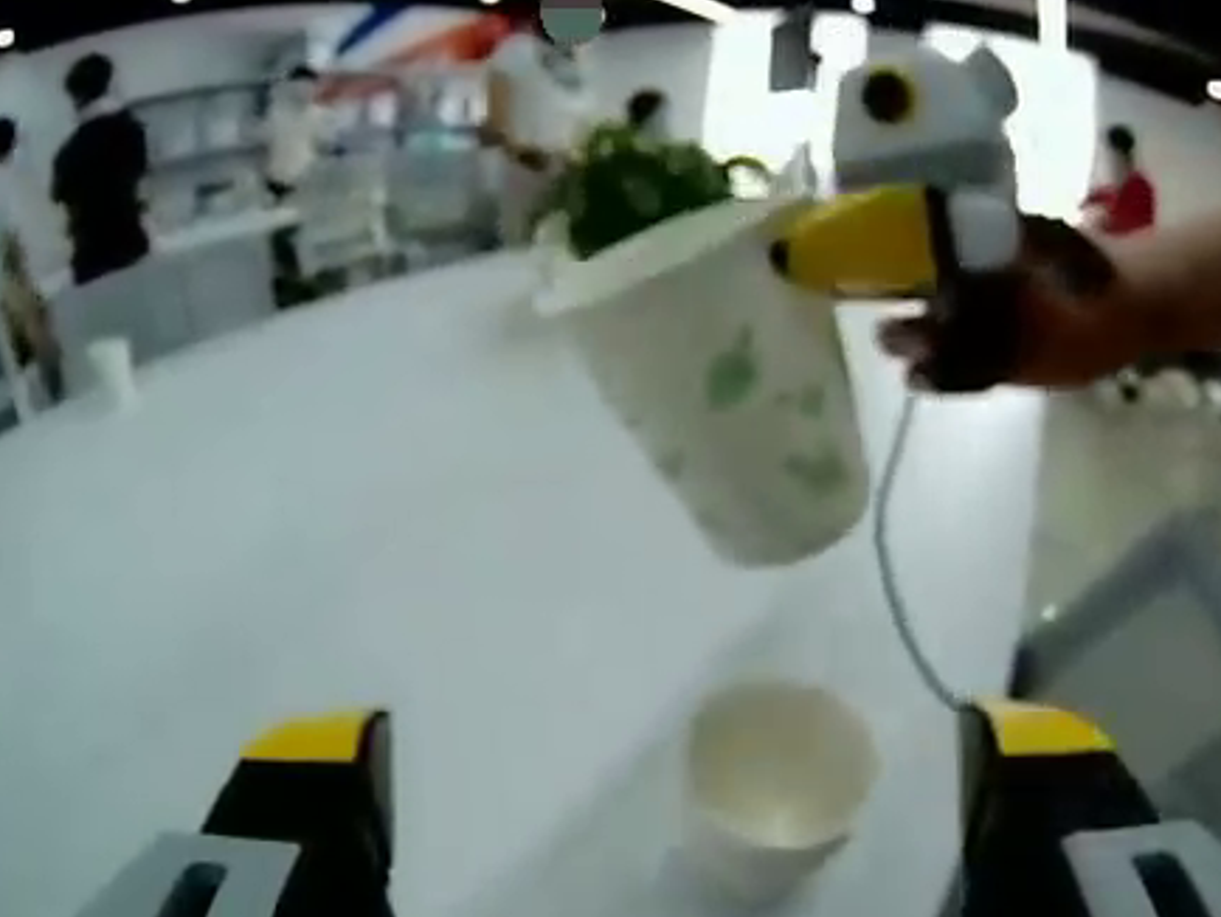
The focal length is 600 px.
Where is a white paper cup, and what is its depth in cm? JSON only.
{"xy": [716, 358], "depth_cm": 12.1}
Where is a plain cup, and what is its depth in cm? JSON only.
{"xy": [783, 763], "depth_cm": 19.9}
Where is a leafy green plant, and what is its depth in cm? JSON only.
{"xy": [628, 181], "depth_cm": 72.5}
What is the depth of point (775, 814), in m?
0.18
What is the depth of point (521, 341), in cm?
82.7
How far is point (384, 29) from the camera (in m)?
3.75
